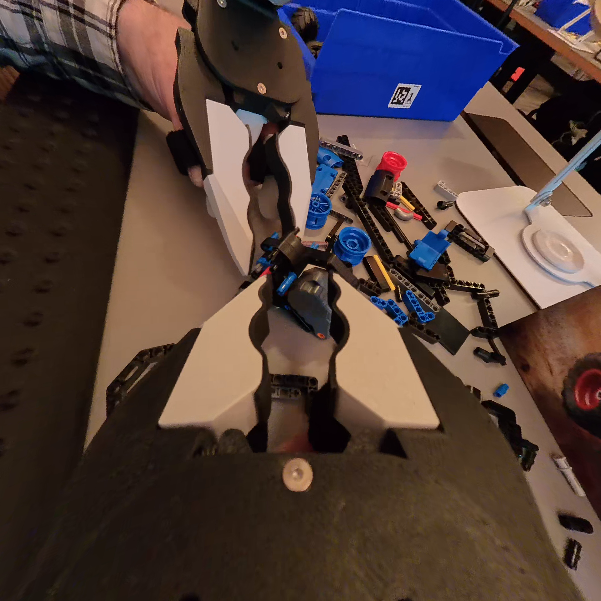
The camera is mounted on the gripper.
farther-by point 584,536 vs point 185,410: 102 mm
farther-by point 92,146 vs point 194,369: 137 mm
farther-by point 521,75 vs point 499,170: 1306 mm
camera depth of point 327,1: 392 mm
